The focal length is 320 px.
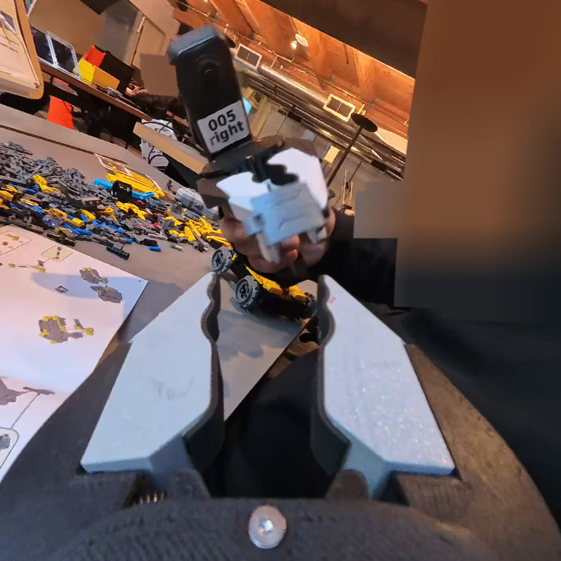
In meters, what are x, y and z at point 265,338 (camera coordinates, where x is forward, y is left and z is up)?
(0.351, 0.017, -0.069)

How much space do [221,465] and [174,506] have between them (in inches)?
6.22

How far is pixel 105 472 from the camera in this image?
57 millimetres

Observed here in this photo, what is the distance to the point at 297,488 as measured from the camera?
173mm

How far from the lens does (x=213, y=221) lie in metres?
0.69

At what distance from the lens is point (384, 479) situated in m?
0.06

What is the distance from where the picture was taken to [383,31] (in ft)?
12.99

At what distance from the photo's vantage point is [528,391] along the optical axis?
153mm

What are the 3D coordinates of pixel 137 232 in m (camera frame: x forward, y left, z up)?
(0.413, 0.187, 0.058)

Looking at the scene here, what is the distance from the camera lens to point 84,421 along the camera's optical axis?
2.60 inches

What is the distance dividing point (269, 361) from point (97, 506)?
265 mm

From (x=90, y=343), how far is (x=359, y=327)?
6.67 inches

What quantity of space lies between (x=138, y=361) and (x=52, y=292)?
0.627 ft

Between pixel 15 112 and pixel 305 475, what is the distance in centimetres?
86.9

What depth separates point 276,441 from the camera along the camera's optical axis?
19.9cm

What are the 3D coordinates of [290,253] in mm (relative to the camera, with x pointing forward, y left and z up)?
(278, -9, 21)

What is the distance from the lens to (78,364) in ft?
0.56
